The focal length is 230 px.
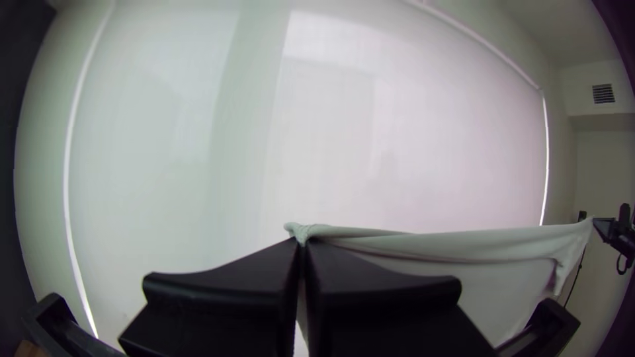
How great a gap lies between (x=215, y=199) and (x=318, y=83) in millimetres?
317

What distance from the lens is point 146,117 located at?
0.408 m

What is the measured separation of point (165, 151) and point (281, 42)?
0.342 meters

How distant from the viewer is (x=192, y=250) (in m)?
0.441

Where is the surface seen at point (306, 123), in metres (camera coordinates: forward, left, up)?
(0.448, -0.007, 0.114)

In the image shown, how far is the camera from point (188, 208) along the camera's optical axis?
43.5cm

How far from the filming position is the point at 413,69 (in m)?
0.463

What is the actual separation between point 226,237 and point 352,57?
1.554ft

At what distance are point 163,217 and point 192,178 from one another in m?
0.116

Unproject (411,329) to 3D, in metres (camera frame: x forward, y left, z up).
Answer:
(0.035, -0.022, -0.030)

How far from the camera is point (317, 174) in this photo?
0.457 meters

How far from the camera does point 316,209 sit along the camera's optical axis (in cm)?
46.3

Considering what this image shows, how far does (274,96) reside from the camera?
17.20 inches

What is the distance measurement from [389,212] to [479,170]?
12.61 inches

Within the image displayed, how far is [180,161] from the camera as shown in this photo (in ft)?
1.394

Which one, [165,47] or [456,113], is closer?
[165,47]

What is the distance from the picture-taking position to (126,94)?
0.396 metres

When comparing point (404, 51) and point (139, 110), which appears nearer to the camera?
point (139, 110)

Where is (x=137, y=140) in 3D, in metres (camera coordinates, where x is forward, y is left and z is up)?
(0.409, 0.370, 0.092)

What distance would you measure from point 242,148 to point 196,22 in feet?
1.123
